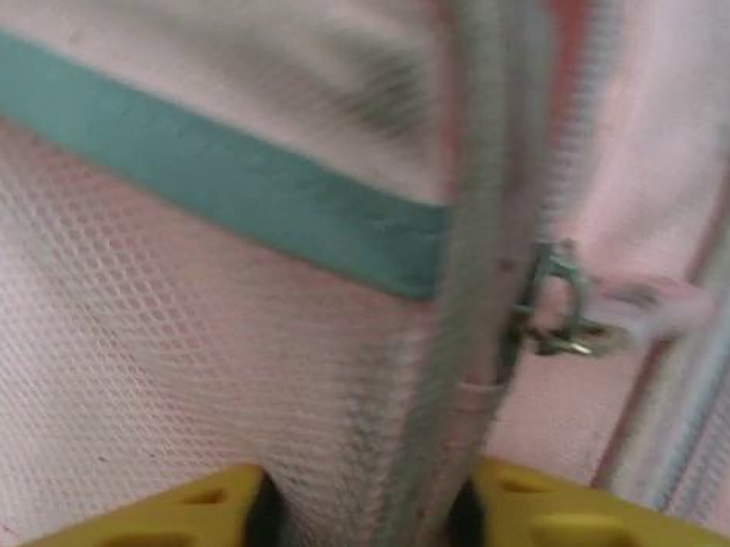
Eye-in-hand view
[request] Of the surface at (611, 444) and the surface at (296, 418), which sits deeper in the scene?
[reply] surface at (611, 444)
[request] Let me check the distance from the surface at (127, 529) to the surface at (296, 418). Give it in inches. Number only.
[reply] 0.9
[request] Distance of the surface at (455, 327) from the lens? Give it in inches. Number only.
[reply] 2.7
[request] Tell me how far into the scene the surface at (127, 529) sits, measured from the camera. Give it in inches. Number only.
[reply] 2.8
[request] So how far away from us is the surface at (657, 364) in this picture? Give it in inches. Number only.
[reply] 4.0
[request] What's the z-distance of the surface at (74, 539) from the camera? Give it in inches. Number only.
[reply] 2.7
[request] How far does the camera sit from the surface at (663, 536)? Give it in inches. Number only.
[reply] 2.6
